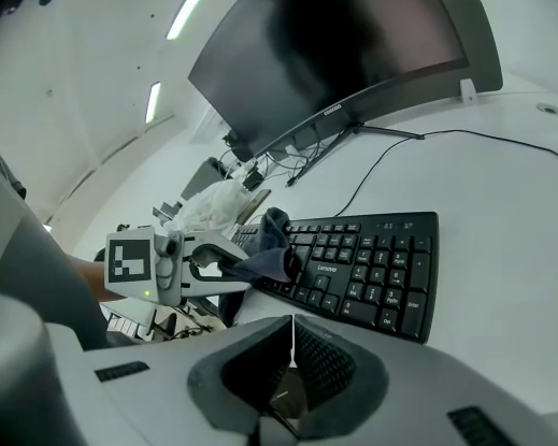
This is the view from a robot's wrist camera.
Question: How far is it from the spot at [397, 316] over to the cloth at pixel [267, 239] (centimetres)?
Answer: About 20.1 cm apart.

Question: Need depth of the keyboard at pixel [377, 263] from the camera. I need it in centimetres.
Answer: I'd estimate 14.4 cm.

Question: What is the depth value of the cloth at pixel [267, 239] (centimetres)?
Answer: It's 25.7 cm away.

